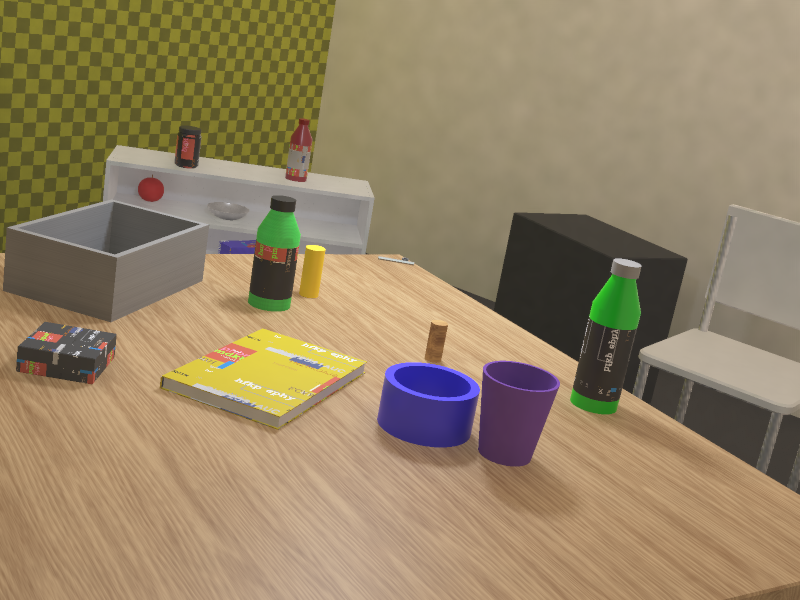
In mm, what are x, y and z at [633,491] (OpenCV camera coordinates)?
(217, 178, 1015)

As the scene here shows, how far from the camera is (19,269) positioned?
122.1 centimetres

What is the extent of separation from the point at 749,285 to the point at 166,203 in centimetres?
172.6

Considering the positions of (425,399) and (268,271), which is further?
(268,271)

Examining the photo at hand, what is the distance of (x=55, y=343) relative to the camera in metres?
1.05

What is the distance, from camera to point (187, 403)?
1.03 metres

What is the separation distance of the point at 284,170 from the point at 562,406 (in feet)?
7.18

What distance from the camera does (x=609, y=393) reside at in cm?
118.0

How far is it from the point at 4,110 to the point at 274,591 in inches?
142.09

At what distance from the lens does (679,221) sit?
426.9cm

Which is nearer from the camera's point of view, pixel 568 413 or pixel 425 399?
pixel 425 399

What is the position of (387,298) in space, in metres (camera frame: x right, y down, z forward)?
(-0.017, -0.002, 1.453)

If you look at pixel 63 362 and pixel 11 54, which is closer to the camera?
pixel 63 362

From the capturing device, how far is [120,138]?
4437 mm

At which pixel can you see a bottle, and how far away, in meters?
[275,257], 1.304 meters

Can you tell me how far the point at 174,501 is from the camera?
857 mm

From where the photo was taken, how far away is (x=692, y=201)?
4.23 metres

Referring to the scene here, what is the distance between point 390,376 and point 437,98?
3961 millimetres
